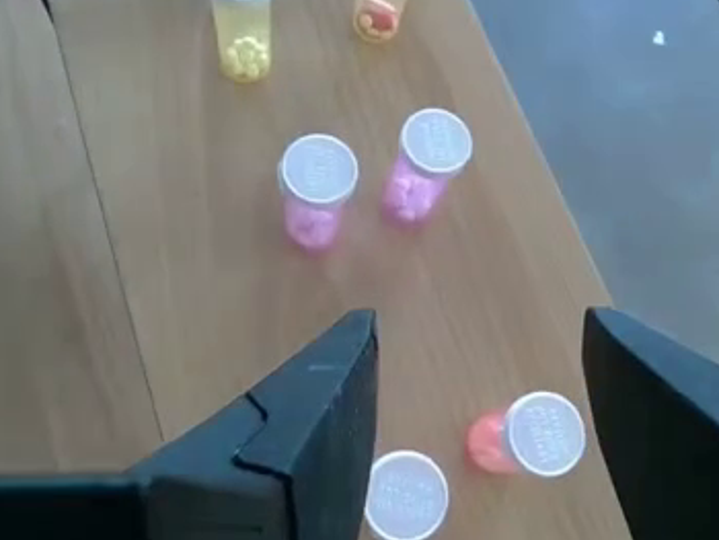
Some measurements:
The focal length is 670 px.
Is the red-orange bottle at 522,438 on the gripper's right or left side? right
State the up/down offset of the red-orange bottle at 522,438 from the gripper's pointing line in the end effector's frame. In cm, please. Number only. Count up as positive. -8.4
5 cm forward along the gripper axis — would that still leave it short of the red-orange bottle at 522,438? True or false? True
